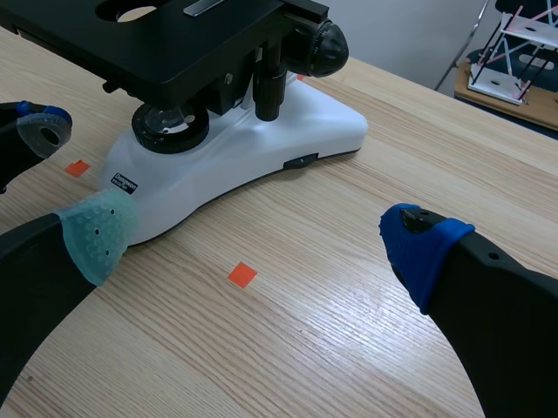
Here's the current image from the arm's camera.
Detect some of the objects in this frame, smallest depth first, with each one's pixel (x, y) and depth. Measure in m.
- black and white microscope: [226, 108]; 0.308 m
- orange tape square: [242, 274]; 0.308 m
- orange tape square: [76, 169]; 0.358 m

